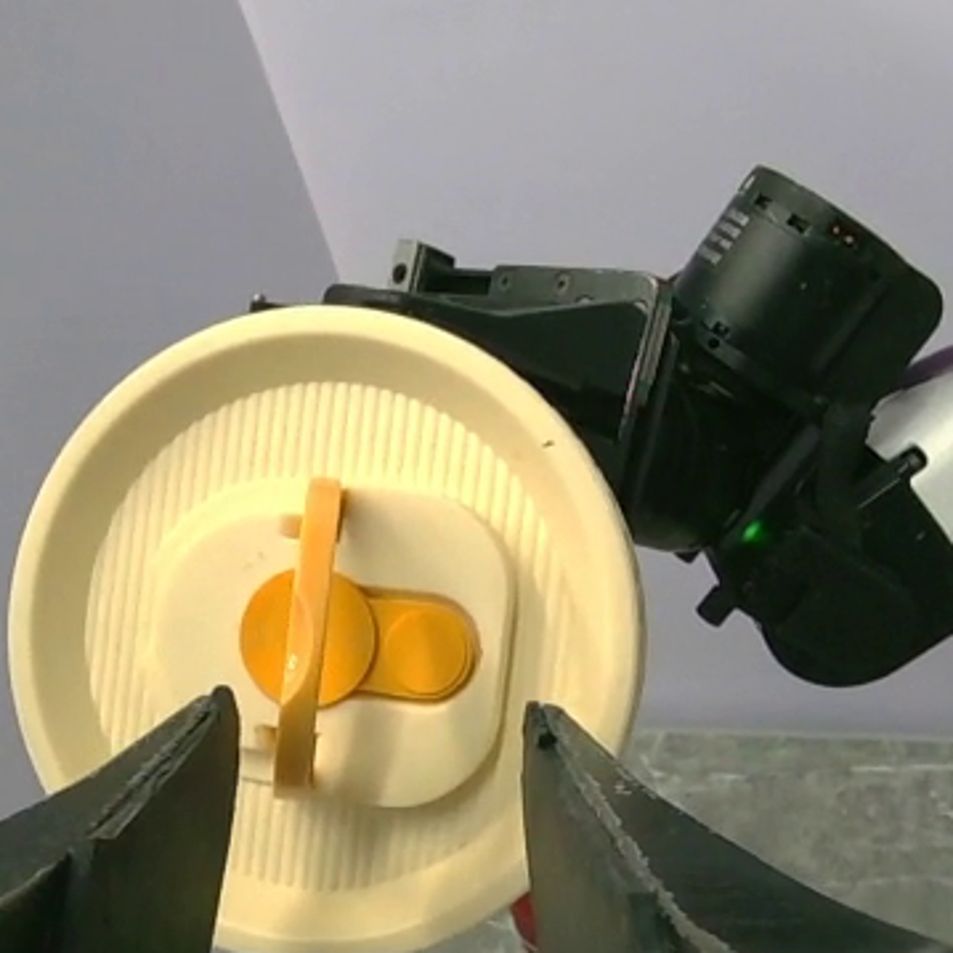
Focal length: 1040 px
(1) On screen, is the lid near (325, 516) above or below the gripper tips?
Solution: Above.
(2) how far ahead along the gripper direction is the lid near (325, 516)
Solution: Around 3.9 cm.
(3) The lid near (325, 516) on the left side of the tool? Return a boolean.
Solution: True
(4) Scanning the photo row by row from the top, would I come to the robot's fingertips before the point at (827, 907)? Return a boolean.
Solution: True.
